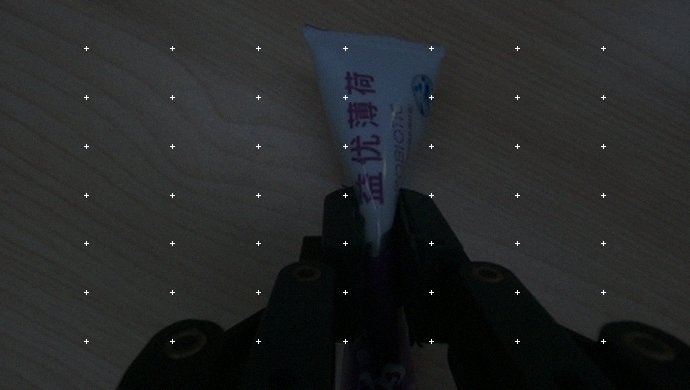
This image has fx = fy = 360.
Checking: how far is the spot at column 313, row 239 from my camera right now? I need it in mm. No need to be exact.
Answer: 89
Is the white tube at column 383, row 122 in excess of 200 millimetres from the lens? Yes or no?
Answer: No.
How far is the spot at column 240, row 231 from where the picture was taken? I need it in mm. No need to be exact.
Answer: 125
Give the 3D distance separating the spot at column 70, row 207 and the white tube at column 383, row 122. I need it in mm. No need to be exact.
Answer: 117
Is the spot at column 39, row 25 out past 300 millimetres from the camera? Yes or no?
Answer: No.
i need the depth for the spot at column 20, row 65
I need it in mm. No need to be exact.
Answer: 135
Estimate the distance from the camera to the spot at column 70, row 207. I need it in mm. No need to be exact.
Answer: 126
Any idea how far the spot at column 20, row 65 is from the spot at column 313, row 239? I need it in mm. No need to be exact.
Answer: 139
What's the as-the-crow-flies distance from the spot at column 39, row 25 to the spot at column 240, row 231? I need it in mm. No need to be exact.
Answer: 115
